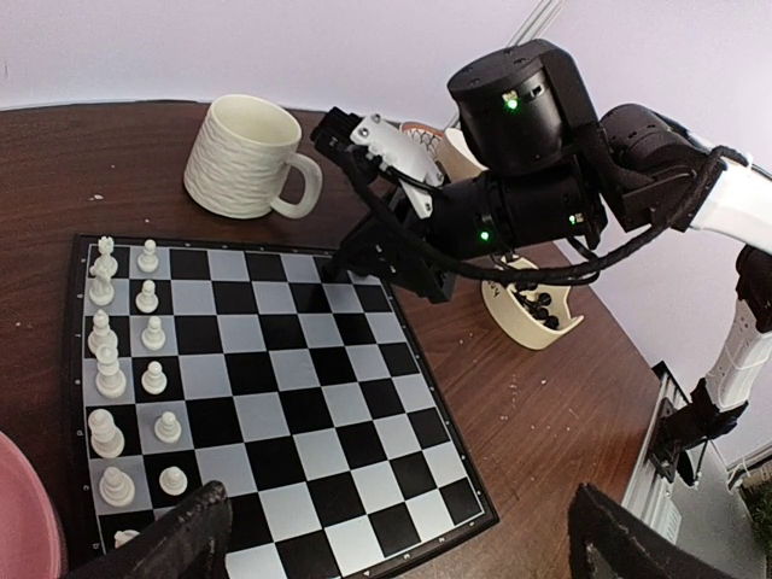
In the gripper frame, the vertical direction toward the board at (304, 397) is down.
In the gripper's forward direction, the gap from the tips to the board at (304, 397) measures 15.4 cm.
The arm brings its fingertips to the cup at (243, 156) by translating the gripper 13.2 cm left, 7.0 cm up and 26.6 cm forward.
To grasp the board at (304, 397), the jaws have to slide left.
